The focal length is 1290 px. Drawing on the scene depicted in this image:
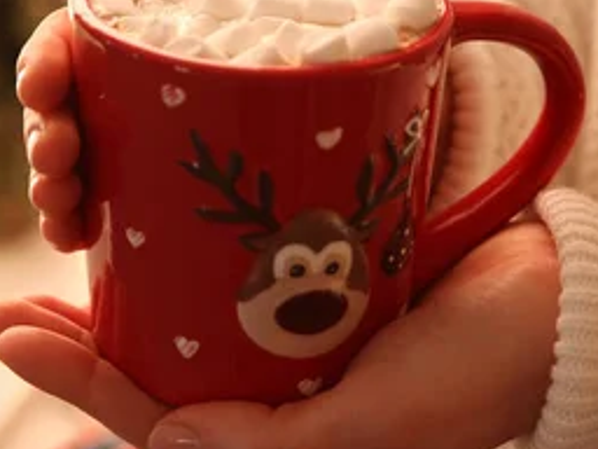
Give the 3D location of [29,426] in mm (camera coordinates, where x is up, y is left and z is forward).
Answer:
(-174, 233, 1126)

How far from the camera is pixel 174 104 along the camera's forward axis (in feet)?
1.35

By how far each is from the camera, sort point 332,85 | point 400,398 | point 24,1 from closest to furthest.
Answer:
point 332,85
point 400,398
point 24,1

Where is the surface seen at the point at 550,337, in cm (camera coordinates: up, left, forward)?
(-4, -10, 52)

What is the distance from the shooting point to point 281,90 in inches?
15.8

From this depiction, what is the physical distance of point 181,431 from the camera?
1.58 feet

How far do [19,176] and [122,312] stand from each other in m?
0.87

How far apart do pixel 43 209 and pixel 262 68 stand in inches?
5.0

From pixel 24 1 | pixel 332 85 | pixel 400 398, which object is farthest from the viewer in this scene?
pixel 24 1

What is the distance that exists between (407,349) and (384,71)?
0.42 ft

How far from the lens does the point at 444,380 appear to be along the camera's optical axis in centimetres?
50

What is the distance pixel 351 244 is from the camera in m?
0.44

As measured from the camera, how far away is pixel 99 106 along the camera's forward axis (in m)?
0.44

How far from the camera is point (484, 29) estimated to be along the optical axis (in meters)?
0.47

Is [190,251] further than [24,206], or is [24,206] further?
[24,206]

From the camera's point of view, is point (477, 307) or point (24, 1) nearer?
point (477, 307)

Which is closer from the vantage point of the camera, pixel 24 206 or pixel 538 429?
pixel 538 429

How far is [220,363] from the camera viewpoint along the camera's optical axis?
0.47 meters

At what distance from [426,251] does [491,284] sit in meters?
0.03

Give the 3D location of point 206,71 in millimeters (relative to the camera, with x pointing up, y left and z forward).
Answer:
(48, 29, 399)

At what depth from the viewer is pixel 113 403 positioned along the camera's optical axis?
50 cm

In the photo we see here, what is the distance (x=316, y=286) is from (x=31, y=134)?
12 cm

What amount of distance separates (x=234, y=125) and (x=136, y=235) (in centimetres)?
7
